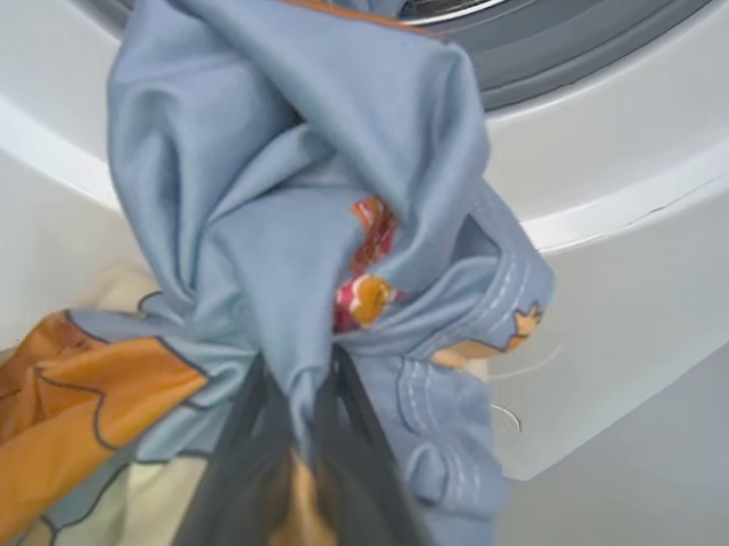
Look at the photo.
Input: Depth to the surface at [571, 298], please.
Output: Looking through the camera, the surface at [571, 298] is about 31.0 centimetres away.
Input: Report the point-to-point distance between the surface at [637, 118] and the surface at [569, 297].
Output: The surface at [569, 297] lies at a distance from the surface at [637, 118] of about 10.3 centimetres.
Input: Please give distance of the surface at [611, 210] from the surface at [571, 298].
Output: The real-world distance between the surface at [611, 210] and the surface at [571, 298] is approximately 5.9 centimetres.
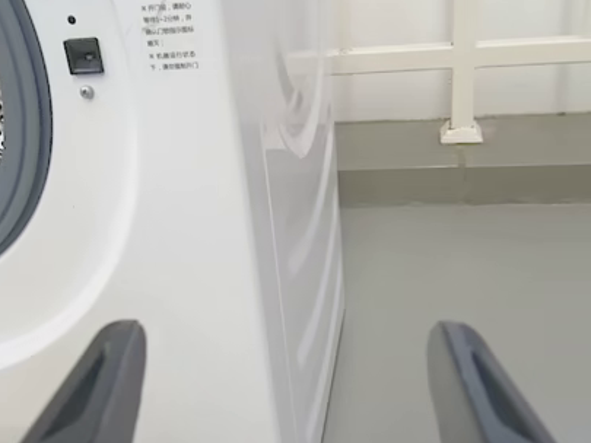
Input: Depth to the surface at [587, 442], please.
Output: Looking through the camera, the surface at [587, 442] is about 71.0 centimetres away.
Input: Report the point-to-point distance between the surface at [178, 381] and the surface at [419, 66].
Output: The surface at [419, 66] lies at a distance from the surface at [178, 381] of about 82.9 centimetres.
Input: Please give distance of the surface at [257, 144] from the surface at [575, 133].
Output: The real-world distance between the surface at [257, 144] and the surface at [575, 133] is approximately 94.2 centimetres.
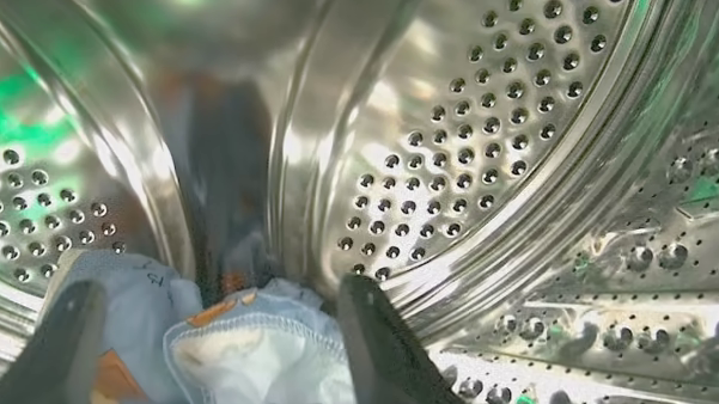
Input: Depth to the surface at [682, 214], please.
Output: Looking through the camera, the surface at [682, 214] is about 34.2 centimetres away.
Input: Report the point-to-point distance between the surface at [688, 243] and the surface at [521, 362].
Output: The surface at [521, 362] lies at a distance from the surface at [688, 243] of about 10.7 centimetres.
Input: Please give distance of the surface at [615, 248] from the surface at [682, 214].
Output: The real-world distance between the surface at [615, 248] and the surface at [682, 214] is approximately 3.8 centimetres.
